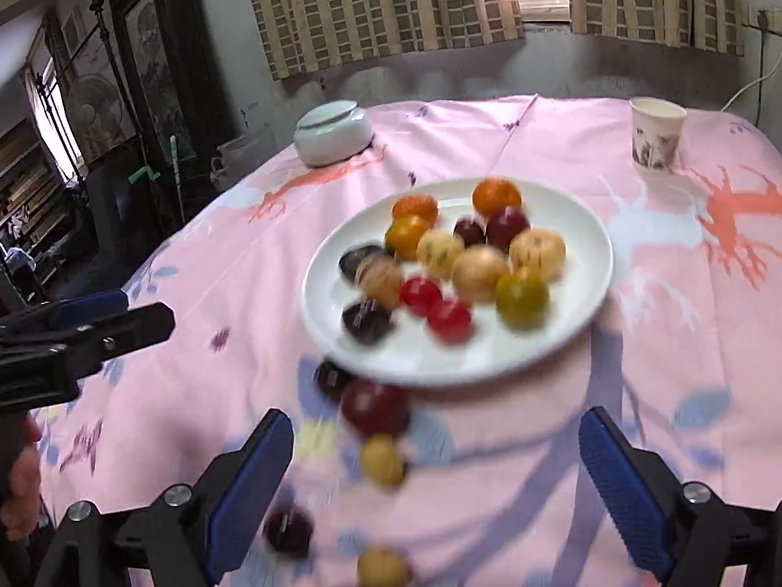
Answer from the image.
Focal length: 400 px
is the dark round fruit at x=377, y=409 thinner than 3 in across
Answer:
yes
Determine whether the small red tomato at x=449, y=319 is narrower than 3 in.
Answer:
yes
